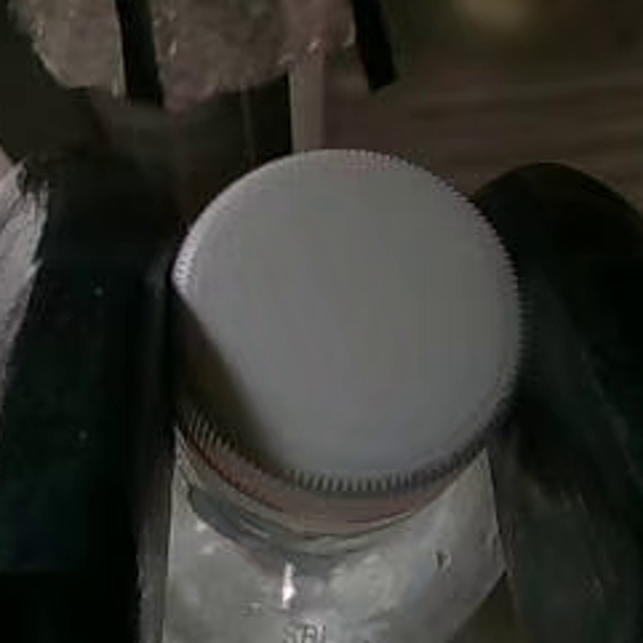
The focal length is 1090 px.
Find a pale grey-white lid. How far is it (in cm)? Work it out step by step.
Position in the image: (342, 284)
Edges: (338, 150), (359, 491)
Apparent size = √((359 - 338)² + (491 - 150)²) = 342 px
Real size ≈ 2.6 cm
Depth = focal length · real size / apparent size = 1090 · 2.6 / 342 = 8.3 cm
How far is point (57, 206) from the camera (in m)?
0.087
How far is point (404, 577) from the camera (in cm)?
10.9
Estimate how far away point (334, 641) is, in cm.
11.3
